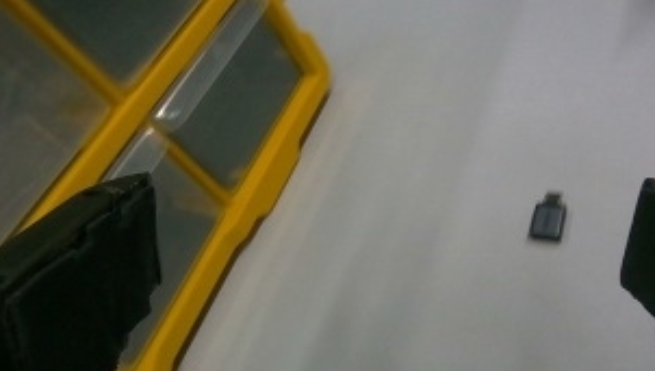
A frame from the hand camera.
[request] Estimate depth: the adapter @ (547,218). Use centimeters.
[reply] 22.7 cm
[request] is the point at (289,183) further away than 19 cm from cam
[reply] yes
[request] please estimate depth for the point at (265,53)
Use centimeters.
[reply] 32.2 cm
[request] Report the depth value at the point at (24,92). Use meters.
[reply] 0.215 m
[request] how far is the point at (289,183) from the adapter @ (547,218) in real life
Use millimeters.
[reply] 174 mm
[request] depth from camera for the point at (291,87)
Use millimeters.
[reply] 350 mm
